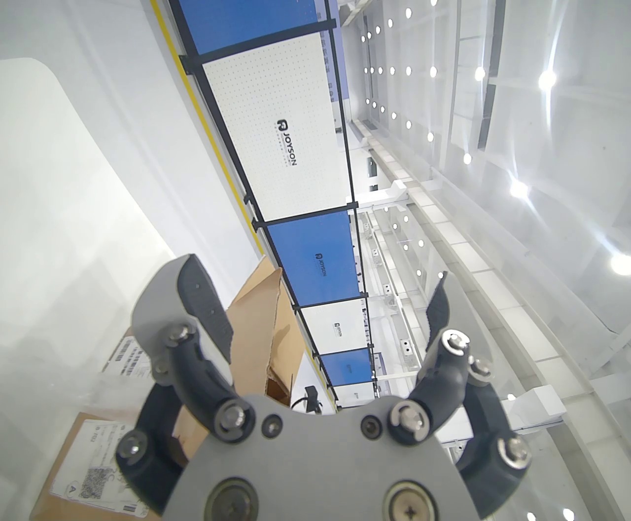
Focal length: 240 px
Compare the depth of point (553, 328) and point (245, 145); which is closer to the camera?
Point (245, 145)

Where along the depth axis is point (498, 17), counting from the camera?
378 centimeters

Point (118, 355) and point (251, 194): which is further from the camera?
Point (251, 194)

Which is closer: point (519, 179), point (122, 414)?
Point (122, 414)

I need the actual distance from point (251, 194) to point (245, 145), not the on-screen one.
47 centimeters

